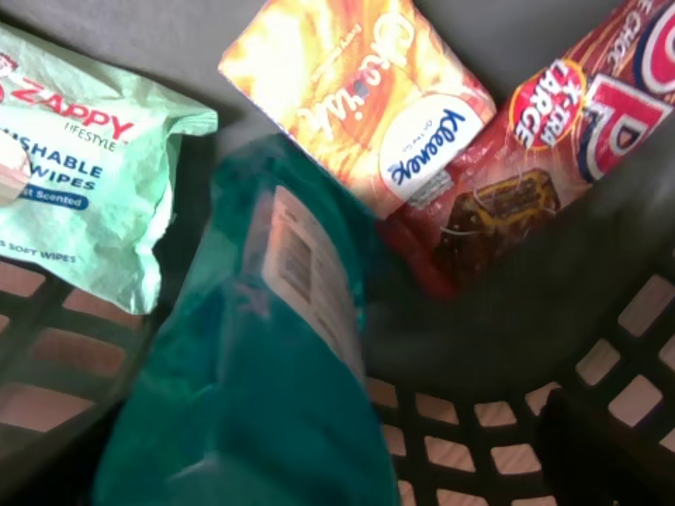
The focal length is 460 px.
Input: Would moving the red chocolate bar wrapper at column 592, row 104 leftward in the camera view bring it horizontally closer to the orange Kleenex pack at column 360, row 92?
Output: yes
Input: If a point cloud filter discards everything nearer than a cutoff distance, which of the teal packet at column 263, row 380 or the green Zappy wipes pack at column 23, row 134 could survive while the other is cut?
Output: the green Zappy wipes pack
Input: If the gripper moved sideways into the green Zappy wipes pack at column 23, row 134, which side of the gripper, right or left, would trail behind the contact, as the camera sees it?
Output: right
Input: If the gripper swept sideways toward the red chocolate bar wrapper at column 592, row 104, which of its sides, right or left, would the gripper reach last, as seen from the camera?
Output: right
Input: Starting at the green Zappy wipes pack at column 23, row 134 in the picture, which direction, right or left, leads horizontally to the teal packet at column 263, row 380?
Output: right
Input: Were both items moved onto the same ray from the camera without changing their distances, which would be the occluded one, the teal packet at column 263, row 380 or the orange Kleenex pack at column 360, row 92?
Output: the orange Kleenex pack
